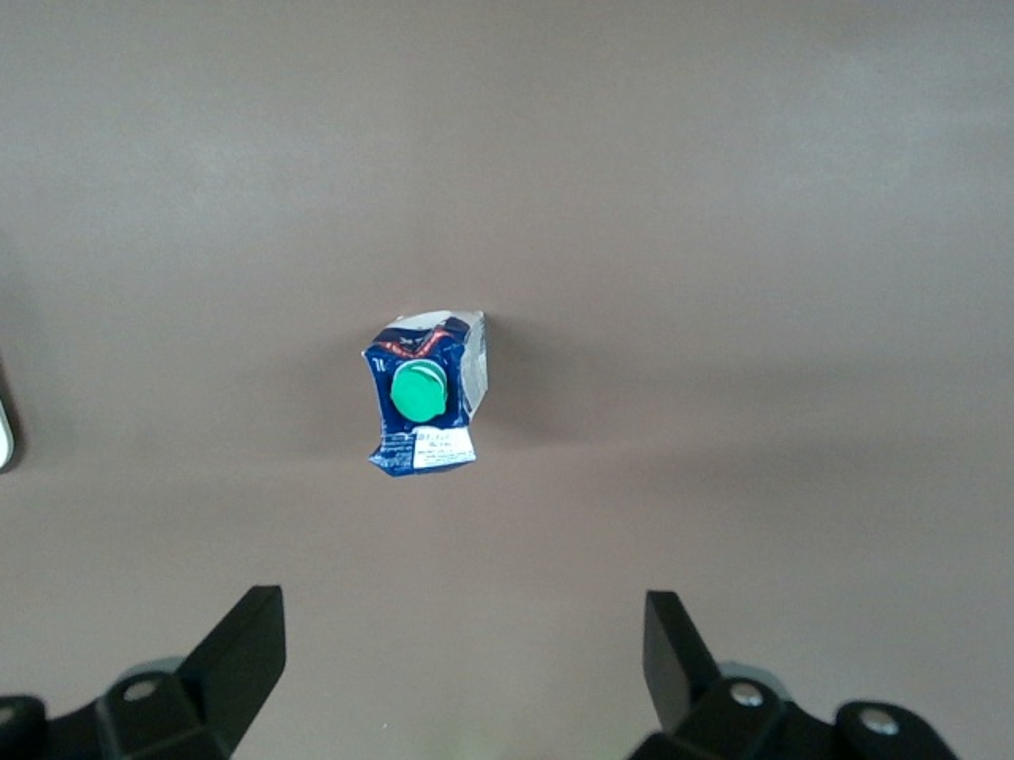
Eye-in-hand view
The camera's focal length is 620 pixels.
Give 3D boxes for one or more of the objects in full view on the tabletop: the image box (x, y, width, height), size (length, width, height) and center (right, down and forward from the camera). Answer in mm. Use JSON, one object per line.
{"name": "blue milk carton", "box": [363, 310, 125, 167], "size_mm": [82, 64, 200], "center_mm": [-47, -8, 439]}

